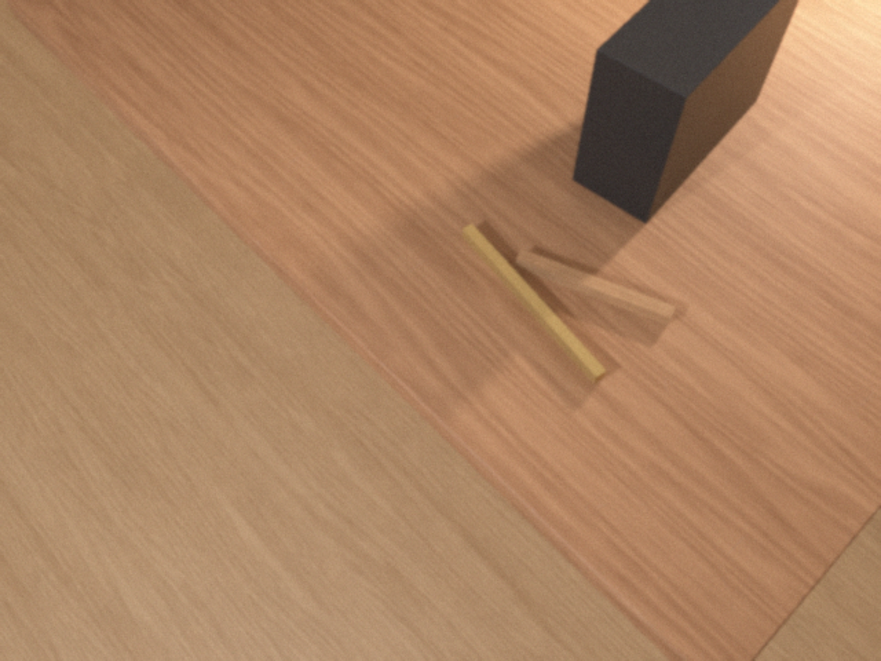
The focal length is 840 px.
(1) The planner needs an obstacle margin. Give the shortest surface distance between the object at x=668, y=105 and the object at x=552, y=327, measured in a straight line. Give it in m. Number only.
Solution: 0.117
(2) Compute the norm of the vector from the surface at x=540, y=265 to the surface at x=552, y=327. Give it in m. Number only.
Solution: 0.066
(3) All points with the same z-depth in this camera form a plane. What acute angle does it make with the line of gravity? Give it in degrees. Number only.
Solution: 60
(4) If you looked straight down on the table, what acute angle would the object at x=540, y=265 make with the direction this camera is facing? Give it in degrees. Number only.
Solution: 63
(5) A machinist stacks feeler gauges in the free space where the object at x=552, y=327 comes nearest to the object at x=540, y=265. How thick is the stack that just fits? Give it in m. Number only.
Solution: 0.009
